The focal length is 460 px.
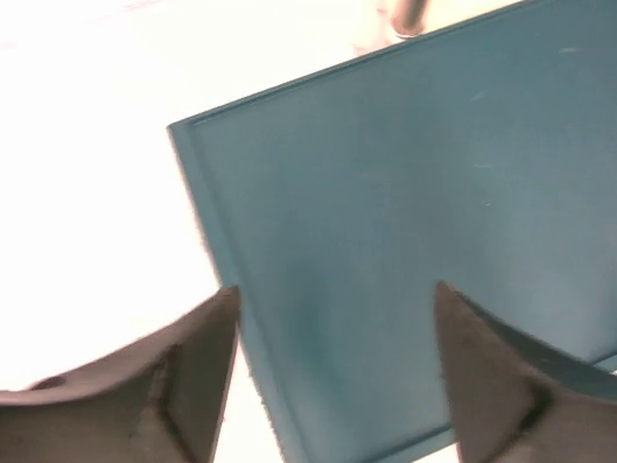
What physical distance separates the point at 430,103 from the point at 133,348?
0.787 feet

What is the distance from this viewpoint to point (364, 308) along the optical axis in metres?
0.253

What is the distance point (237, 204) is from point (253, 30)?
0.286 m

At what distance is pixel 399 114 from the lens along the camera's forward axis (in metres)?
0.279

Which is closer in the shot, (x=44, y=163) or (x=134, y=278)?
(x=134, y=278)

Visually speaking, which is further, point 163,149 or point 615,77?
point 163,149

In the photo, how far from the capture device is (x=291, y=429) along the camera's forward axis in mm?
242

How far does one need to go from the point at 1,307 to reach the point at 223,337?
398 millimetres

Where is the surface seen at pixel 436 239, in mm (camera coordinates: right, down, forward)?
(74, 5, 260)

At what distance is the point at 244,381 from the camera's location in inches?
15.90

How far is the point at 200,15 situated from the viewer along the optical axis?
49.0 cm

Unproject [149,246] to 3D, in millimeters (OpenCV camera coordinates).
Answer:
(-147, 14, 436)

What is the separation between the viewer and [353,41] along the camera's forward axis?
472 millimetres

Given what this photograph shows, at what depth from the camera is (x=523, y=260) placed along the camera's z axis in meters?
0.255

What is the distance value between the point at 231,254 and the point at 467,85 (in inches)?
7.02

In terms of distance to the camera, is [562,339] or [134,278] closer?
[562,339]

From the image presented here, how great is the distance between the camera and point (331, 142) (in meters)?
0.277
